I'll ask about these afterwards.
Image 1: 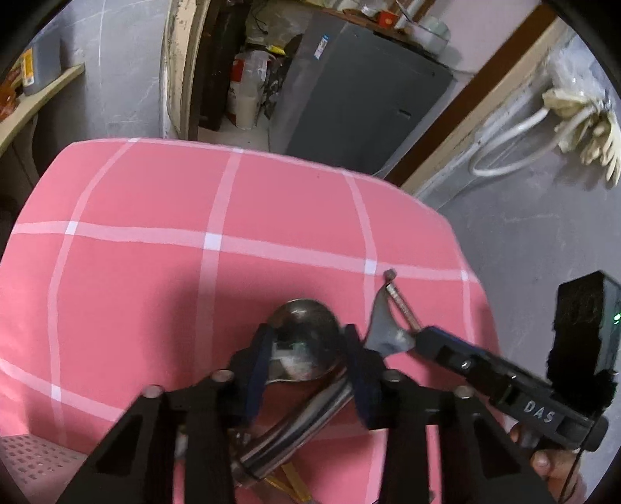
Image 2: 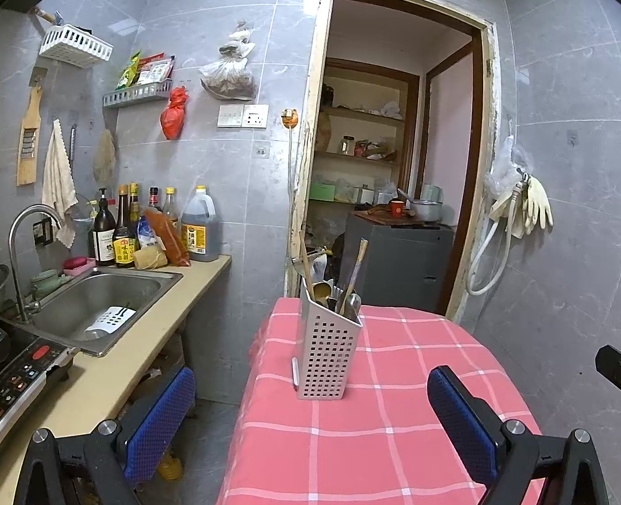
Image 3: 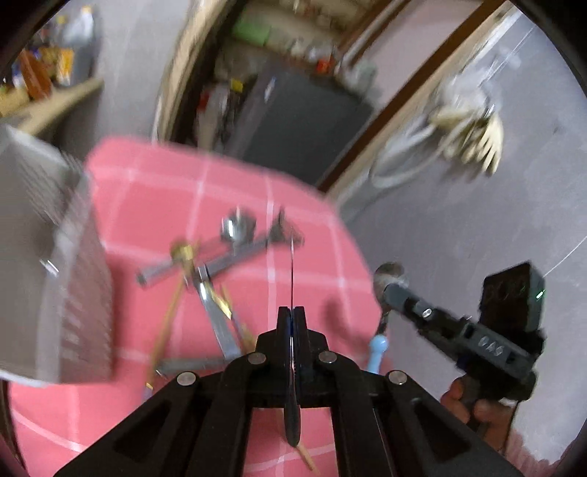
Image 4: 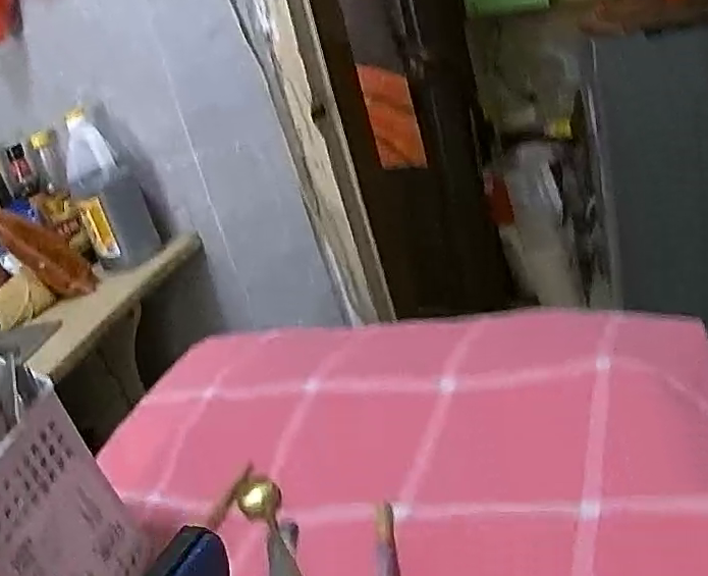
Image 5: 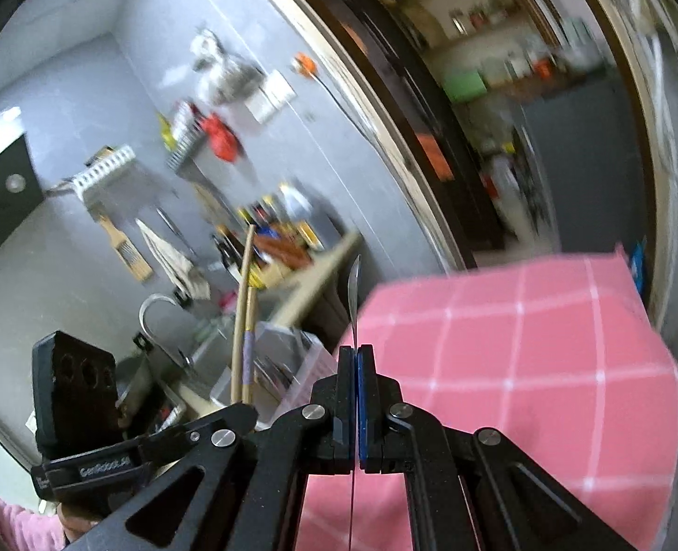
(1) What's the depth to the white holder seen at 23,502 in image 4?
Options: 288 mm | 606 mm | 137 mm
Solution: 288 mm
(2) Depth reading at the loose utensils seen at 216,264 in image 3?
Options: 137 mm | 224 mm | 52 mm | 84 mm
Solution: 224 mm
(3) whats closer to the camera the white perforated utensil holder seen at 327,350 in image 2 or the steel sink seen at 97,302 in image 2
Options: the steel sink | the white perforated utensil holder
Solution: the white perforated utensil holder
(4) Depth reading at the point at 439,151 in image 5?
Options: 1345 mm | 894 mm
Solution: 1345 mm
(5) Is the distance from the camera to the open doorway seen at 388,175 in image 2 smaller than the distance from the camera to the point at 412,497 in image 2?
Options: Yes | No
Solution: No
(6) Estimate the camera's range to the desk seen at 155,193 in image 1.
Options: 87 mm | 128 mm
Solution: 128 mm
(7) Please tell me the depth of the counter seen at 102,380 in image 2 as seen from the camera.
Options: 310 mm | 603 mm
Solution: 310 mm
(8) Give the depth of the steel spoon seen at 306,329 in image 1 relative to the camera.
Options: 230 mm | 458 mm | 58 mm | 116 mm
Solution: 116 mm
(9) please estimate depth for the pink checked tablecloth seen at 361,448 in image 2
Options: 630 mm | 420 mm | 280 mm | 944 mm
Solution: 280 mm
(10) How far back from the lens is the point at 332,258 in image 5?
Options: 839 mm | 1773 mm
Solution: 839 mm
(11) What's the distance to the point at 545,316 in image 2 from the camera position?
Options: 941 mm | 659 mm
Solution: 659 mm
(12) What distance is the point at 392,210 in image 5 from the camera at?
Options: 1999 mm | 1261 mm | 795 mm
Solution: 795 mm
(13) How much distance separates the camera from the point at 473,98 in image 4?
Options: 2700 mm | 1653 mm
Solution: 1653 mm
